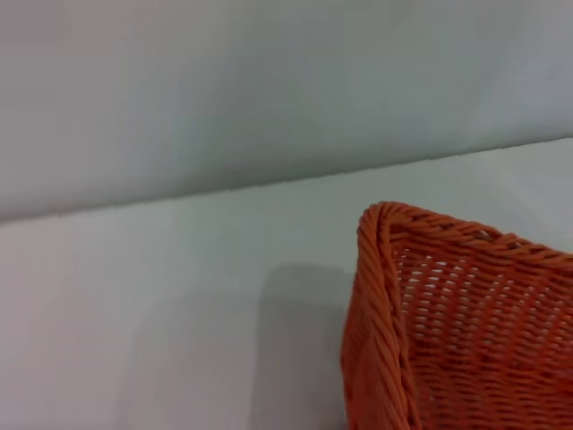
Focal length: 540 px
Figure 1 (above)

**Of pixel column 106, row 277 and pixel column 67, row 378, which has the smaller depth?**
pixel column 67, row 378

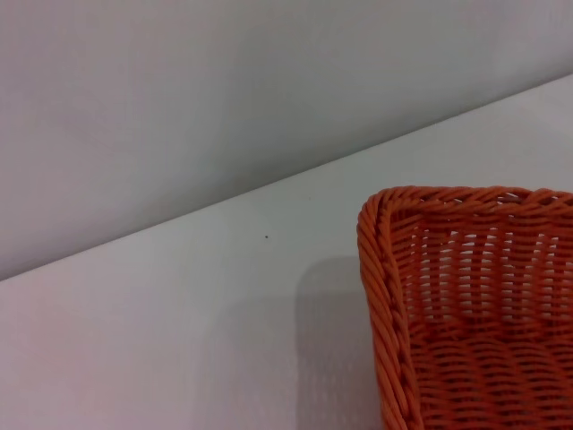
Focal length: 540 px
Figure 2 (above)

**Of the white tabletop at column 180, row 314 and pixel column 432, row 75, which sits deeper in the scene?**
pixel column 432, row 75

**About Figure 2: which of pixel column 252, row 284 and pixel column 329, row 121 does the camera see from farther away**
pixel column 329, row 121

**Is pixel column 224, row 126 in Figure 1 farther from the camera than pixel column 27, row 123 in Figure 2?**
yes

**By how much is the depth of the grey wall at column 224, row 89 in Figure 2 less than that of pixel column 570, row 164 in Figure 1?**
16.6 centimeters

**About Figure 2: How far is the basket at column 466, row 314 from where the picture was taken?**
36.8 centimeters

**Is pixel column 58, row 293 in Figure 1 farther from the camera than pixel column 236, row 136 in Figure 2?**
no

